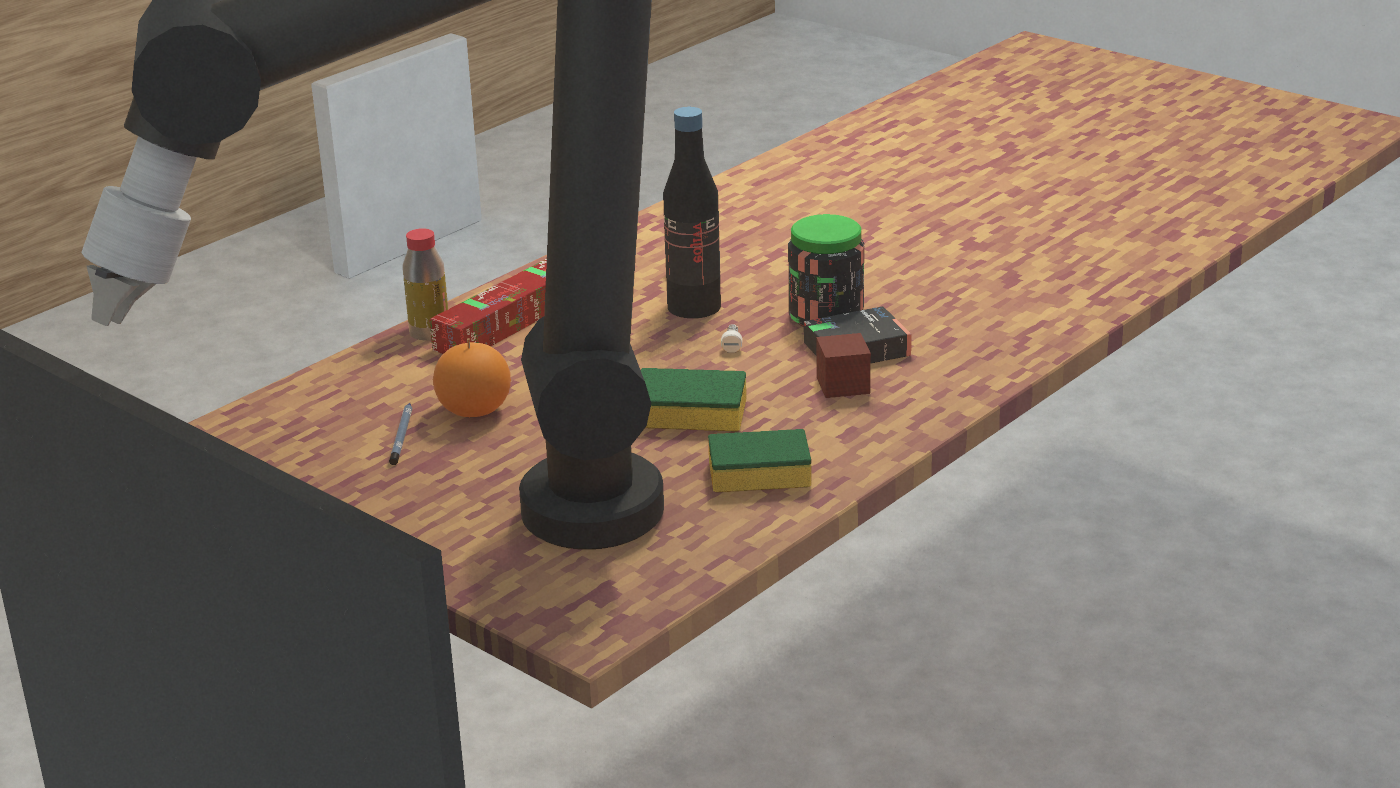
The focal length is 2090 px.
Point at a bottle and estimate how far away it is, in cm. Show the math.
Pixel: (423, 282)
Endpoints: (419, 229), (430, 339)
Size in pixels = sqrt((430 - 419)^2 + (339 - 229)^2) = 111 px
Physical size: about 12.3 cm
Distance from the camera = focal length * physical size / size in pixels = 2090 * 12.3 / 111 = 231.6 cm
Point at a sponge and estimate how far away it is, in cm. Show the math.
Pixel: (759, 460)
Endpoints: (709, 463), (810, 457)
Size in pixels = sqrt((810 - 709)^2 + (463 - 457)^2) = 101 px
Physical size: about 9.5 cm
Distance from the camera = focal length * physical size / size in pixels = 2090 * 9.5 / 101 = 196.6 cm
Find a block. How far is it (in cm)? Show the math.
Pixel: (843, 365)
Endpoints: (840, 335), (846, 395)
Size in pixels = sqrt((846 - 840)^2 + (395 - 335)^2) = 60 px
Physical size: about 6.2 cm
Distance from the camera = focal length * physical size / size in pixels = 2090 * 6.2 / 60 = 216.0 cm
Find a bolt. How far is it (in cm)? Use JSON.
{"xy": [731, 339], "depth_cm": 222.0}
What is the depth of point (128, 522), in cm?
178.9
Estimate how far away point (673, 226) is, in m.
2.259
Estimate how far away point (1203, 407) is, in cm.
386.2
